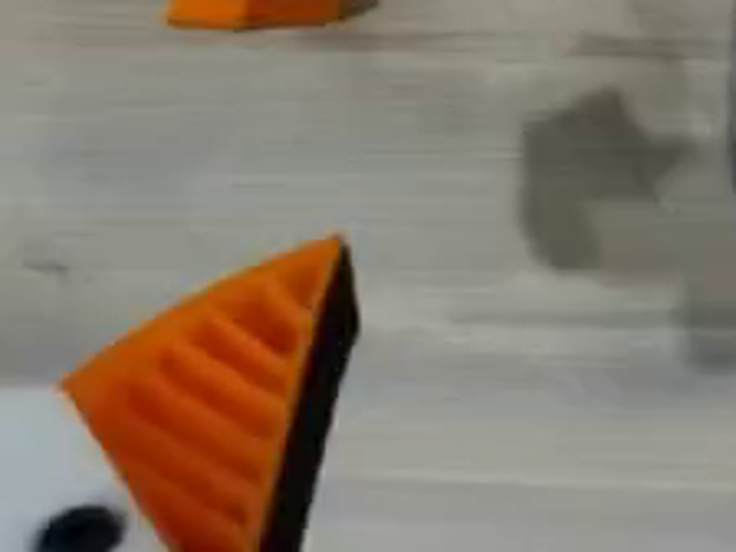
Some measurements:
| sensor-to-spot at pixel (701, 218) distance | 377 mm |
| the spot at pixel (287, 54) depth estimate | 399 mm |
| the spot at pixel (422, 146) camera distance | 395 mm |
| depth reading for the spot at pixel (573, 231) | 389 mm |
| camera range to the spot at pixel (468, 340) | 408 mm |
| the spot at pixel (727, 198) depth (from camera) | 374 mm |
